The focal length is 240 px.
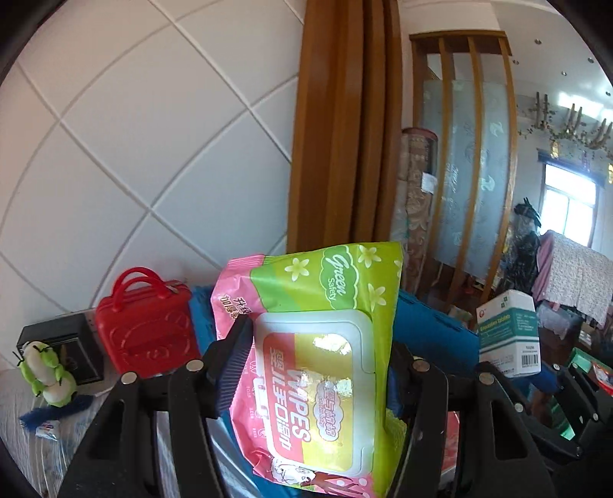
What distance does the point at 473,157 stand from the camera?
0.958m

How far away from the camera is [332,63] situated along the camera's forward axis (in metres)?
0.574

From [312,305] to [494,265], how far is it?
1310 millimetres

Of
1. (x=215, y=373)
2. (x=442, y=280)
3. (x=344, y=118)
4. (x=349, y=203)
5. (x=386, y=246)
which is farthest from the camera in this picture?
(x=442, y=280)

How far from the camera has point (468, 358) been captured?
32.7cm

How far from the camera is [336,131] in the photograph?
66.5cm

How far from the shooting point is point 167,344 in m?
0.502

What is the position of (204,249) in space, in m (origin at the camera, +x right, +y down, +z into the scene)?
(-0.304, -0.032, 0.665)

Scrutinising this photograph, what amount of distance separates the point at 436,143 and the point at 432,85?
0.462 m

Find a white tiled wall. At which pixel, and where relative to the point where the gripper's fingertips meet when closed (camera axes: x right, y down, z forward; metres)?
[134, 153], offset (-0.442, -0.309, 0.314)

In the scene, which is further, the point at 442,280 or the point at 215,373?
the point at 442,280

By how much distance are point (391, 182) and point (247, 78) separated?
26.26 inches

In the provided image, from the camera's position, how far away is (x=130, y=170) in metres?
0.452

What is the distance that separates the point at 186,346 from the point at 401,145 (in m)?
1.136

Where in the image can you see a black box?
(65, 345)

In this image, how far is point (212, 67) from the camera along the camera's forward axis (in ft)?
1.532

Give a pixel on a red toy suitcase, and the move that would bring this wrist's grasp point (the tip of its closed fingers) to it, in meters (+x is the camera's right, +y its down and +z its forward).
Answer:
(146, 326), offset (-0.381, 0.124, 0.323)

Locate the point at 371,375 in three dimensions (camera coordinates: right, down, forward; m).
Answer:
(0.025, 0.043, 0.079)

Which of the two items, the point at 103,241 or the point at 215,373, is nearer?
the point at 215,373

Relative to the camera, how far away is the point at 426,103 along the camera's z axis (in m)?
1.070
